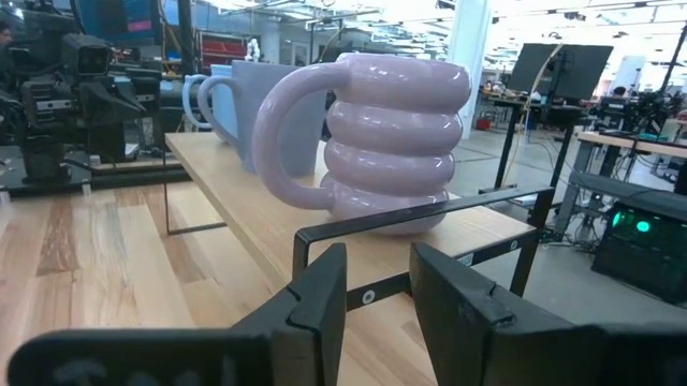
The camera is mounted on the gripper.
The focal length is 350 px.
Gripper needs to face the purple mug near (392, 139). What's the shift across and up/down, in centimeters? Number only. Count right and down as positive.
+1.6, -1.5
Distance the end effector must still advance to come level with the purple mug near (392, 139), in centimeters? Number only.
10.0
